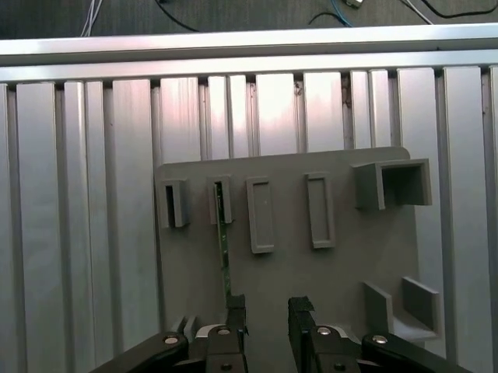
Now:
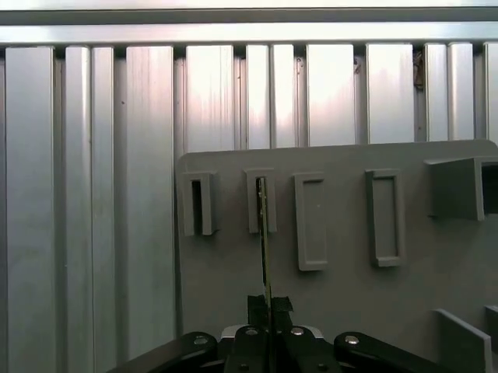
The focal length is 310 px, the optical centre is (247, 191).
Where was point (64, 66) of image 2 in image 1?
[63, 97]
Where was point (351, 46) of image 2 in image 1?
[291, 74]
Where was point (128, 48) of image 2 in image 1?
[114, 81]
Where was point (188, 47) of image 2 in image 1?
[162, 79]
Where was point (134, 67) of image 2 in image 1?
[119, 96]
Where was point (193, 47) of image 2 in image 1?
[166, 79]
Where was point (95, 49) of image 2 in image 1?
[87, 83]
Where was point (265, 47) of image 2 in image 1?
[223, 77]
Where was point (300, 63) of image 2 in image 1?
[253, 88]
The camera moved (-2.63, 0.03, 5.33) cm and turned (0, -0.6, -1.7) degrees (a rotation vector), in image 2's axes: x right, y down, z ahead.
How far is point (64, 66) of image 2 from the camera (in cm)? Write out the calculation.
Match in image 1: (63, 97)
Lens distortion: small
Corrected for the turn = (63, 97) rotated by (0, 0.6, 1.7) degrees = (70, 92)
Disparity in y = 92 − 66 = 26 px
Pixels from centre = 92 − 191 = -99 px
Depth = (focal length × move down − pixels from centre × move ahead) ÷ disparity = (310 × 0.03 − (-99) × 5.33) ÷ 26 = (9.3 − (-527.67)) ÷ 26 = 536.97 ÷ 26 = 20.7 cm
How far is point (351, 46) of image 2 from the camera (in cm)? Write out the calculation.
Match in image 1: (291, 74)
Lens distortion: small
Corrected for the turn = (291, 74) rotated by (0, 0.6, 1.7) degrees = (298, 75)
Disparity in x = 298 − 351 = -53 px
Pixels from centre = 298 − 247 = 51 px
Depth = (focal length × move right − pixels from centre × move ahead) ÷ disparity = (310 × (-2.63) − 51 × 5.33) ÷ (-53) = (-815.3 − 271.83) ÷ (-53) = -1087.13 ÷ (-53) = 20.5 cm
